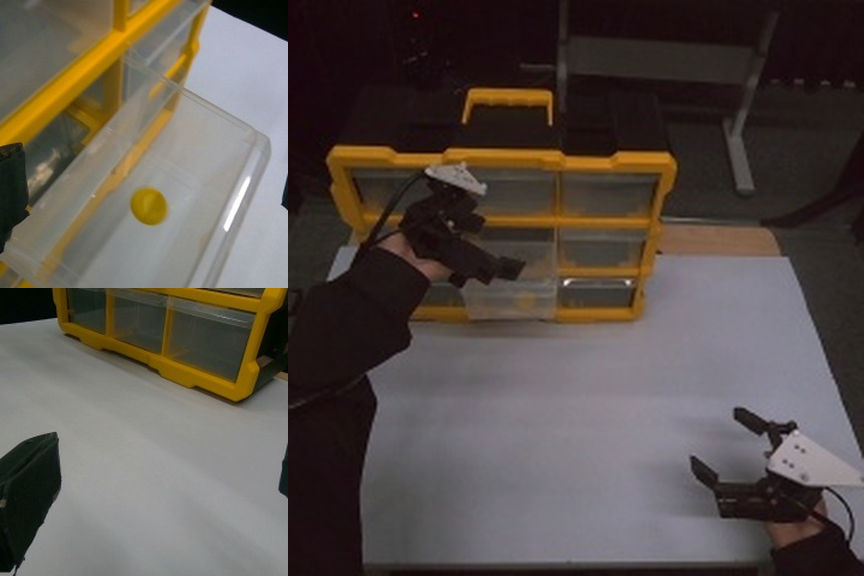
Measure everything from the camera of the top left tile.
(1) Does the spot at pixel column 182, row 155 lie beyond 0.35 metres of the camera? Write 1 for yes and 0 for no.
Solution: 0
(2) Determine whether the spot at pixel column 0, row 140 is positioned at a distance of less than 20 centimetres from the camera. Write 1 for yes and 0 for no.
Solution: 1
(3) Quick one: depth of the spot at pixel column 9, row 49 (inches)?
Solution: 3.4 inches
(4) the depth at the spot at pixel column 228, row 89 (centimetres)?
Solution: 42.8 centimetres
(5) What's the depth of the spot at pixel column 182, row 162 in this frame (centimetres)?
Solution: 19.5 centimetres
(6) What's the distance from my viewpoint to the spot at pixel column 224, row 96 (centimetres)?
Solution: 41.9 centimetres
